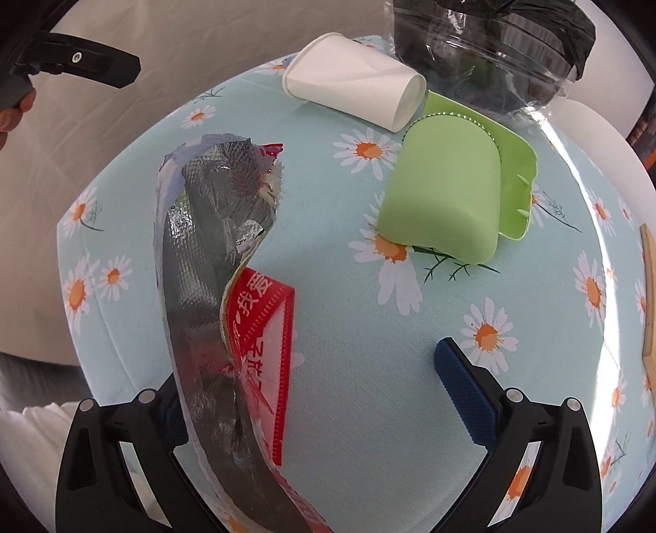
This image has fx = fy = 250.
<question>Compute the norm of the vector from pixel 161,348 to pixel 304,276. Report lengths in mm. A rough figure will do.</question>
<answer>About 91 mm, straight-line.</answer>
<question>Compute the norm of the vector from pixel 130,322 to pixel 279,470. Report lengths in mm. A rough figure will do.</question>
<answer>About 120 mm, straight-line.</answer>
<question>Compute the norm of the vector from pixel 370,345 to pixel 318,461. Report lengths in mm. A rough figure will do.</question>
<answer>About 62 mm, straight-line.</answer>
<question>Camera-to-pixel 370,345 range? Report lengths in mm. A rough figure will do.</question>
<answer>It's roughly 114 mm from the lens.</answer>
<question>Estimate depth: pixel 304,276. Report lengths in mm. A rough figure will do.</question>
<answer>Estimated at 128 mm.</answer>
<question>With pixel 279,470 as zero, what's the depth of pixel 161,348? Report lengths in mm. A rough figure will do.</question>
<answer>Pixel 161,348 sits 23 mm further back.</answer>
<question>Which is closer to where the photo was taken from, pixel 130,322 or pixel 119,247?</question>
<answer>Pixel 130,322.</answer>
